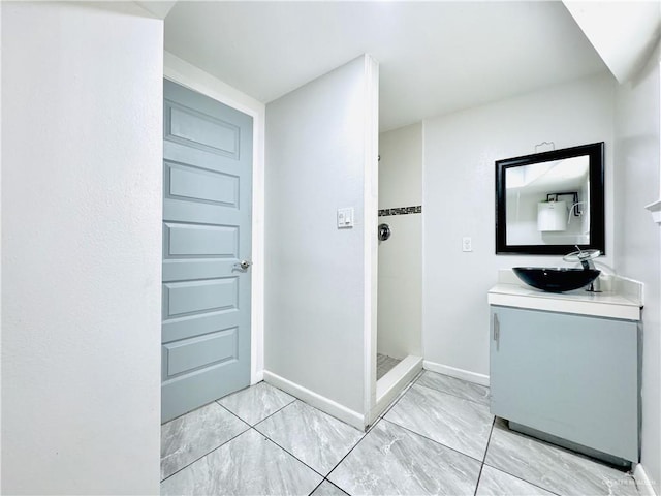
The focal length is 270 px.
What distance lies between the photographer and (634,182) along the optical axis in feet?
4.36

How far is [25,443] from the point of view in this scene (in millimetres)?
678

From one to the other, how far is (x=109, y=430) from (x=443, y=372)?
7.34 feet

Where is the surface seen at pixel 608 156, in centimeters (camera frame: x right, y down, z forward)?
(174, -57, 166)

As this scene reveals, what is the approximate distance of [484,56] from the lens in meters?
1.56

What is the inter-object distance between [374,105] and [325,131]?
338 mm

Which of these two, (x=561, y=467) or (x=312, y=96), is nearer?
(x=561, y=467)

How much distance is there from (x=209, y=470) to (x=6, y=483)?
79 cm

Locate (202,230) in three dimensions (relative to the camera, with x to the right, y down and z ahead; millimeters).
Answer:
(-843, -113, 1753)

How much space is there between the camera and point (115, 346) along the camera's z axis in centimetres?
82

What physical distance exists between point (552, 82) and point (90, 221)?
2.64 m

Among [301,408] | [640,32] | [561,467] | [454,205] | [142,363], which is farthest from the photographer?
[454,205]

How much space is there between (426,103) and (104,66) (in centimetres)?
203

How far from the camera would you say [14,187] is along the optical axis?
0.66 metres

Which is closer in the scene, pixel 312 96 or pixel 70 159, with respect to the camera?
pixel 70 159

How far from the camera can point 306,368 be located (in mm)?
1852

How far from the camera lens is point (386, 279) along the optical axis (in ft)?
8.49

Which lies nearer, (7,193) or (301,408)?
(7,193)

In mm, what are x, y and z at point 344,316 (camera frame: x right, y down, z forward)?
(88, 431, 1666)

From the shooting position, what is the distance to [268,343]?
211 cm

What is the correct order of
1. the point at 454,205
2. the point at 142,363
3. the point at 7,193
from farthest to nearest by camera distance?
the point at 454,205, the point at 142,363, the point at 7,193

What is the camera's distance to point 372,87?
1612 millimetres

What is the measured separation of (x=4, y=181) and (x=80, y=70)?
0.38 meters
